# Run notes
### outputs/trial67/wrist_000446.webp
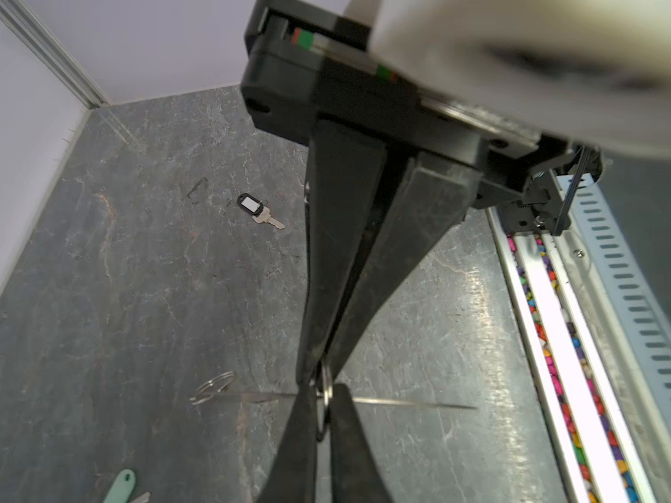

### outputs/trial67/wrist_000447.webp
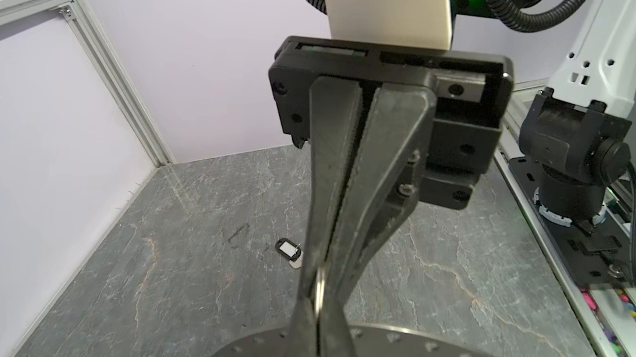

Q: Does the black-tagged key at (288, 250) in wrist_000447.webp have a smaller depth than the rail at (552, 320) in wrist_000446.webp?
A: no
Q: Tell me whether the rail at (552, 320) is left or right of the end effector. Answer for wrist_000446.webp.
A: right
